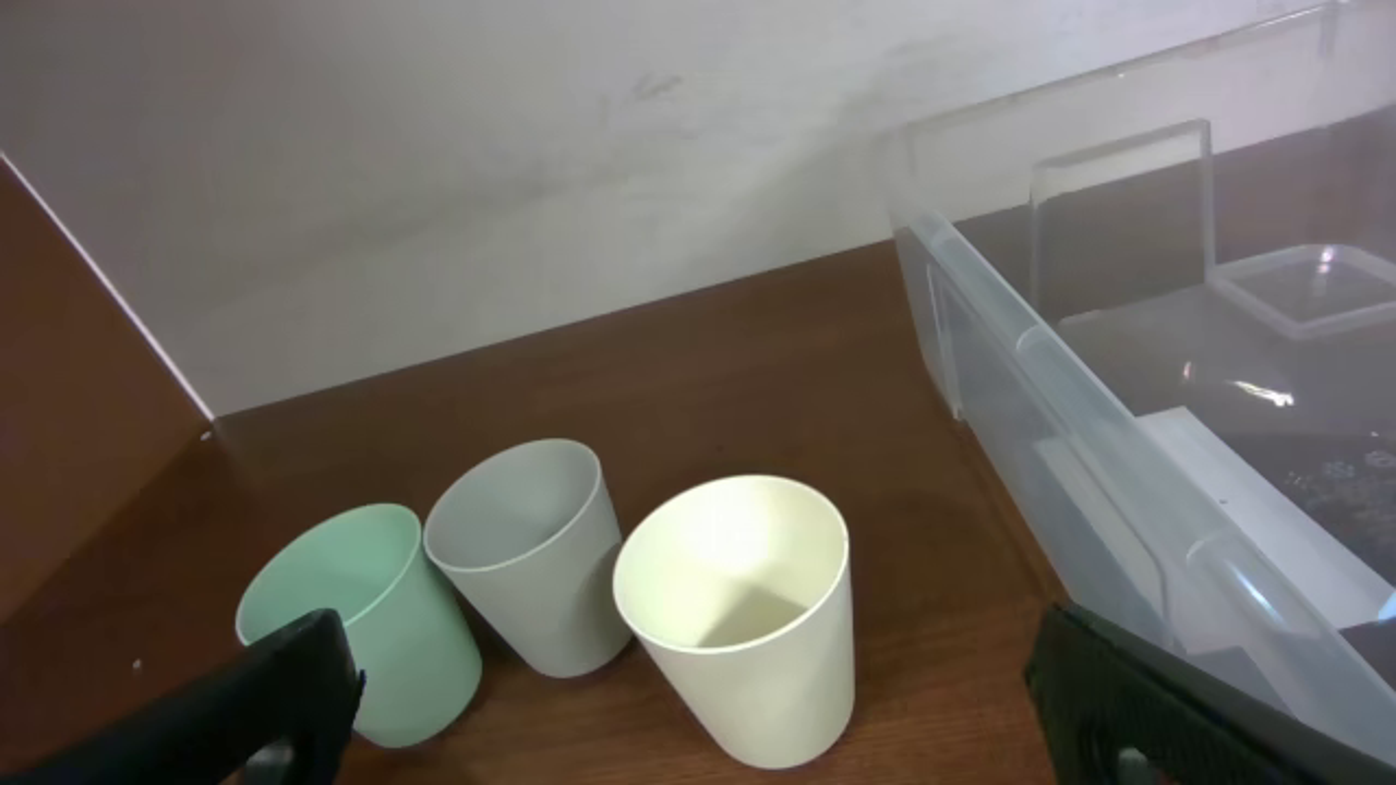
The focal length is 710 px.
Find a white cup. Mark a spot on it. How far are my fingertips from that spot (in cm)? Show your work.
Where the fingertips would meet: pixel (693, 645), depth ≈ 9.5 cm
White cup: pixel (520, 522), depth ≈ 33.2 cm
Ahead = object depth - fingertip depth = 33.2 - 9.5 = 23.7 cm
Right of the fingertips ≈ -8.4 cm
Down from the fingertips ≈ 2.6 cm
Straight-line distance = √(ahead² + right² + down²) = √(23.7² + (-8.4)² + 2.6²) = 25.3 cm
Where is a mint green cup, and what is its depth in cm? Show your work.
Position in the image: (352, 568)
Opposite edges: (293, 542), (461, 710)
Apparent size = √((461 - 293)² + (710 - 542)²) = 238 px
Actual size ≈ 10.5 cm
Depth = focal length × actual size / apparent size = 710 × 10.5 / 238 = 31.3 cm
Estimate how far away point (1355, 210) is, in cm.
39.3
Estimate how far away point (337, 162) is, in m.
0.580
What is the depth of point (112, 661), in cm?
41.9
